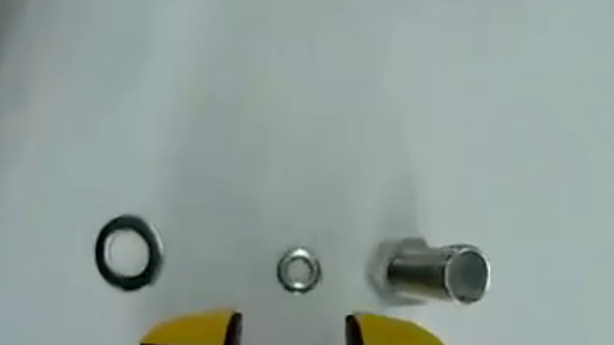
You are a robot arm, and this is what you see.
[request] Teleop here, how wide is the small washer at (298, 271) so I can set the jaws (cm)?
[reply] I'd say 2.0 centimeters.
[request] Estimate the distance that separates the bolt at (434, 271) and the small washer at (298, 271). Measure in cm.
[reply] About 7.0 centimeters apart.
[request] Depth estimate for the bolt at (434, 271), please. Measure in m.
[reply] Somewhere near 0.106 meters.
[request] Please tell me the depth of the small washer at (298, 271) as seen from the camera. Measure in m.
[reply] About 0.162 meters.
